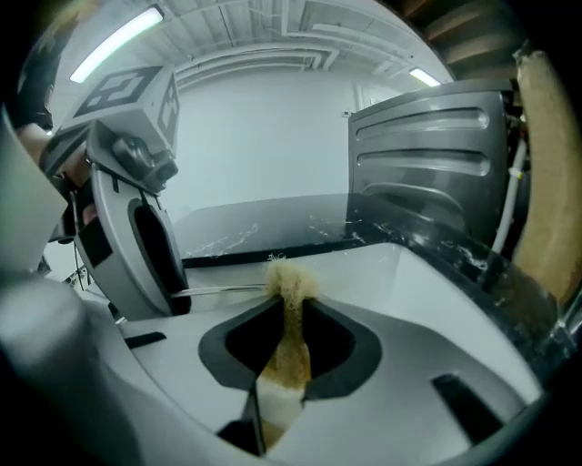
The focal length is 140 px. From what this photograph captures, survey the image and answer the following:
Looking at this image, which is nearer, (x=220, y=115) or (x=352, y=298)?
(x=352, y=298)

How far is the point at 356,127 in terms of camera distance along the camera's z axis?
0.406m

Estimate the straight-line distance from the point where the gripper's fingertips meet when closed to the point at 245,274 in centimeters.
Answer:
5.3

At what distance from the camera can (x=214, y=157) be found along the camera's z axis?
1.513ft

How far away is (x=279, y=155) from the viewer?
1.617 ft

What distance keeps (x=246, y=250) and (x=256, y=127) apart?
0.531 m

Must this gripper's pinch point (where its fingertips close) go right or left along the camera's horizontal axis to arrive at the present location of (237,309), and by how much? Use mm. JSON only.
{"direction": "left", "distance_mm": 27}

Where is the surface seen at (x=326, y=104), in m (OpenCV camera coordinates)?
(0.135, -0.522, 0.440)

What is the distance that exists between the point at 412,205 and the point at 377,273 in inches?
11.70

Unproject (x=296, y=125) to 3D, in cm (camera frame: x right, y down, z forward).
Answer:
(1.1, -41.3, 46.0)

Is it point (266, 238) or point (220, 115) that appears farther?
point (220, 115)

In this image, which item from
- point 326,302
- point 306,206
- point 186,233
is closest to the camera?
point 326,302

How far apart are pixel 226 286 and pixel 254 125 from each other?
567 millimetres

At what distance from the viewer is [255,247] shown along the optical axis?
139mm

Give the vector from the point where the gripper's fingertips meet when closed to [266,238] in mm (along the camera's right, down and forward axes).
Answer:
(-23, -44, 49)

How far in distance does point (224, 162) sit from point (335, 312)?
23.21 inches

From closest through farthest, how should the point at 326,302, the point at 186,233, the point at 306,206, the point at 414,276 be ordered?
the point at 326,302 < the point at 414,276 < the point at 186,233 < the point at 306,206

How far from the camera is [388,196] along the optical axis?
37.6 centimetres

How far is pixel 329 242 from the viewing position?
13.9 cm

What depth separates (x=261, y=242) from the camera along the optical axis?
0.148 m

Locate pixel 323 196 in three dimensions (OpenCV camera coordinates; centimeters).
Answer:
(8.8, -10.1, 39.0)

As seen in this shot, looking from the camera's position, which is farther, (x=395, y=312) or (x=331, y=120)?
(x=331, y=120)

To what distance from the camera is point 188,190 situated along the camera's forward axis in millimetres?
484

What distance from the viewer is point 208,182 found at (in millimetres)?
488

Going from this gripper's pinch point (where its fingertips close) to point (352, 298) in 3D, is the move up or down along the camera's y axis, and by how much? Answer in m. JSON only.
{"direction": "down", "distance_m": 0.028}

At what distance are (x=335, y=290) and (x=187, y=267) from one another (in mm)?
167

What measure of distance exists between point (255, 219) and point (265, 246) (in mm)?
102
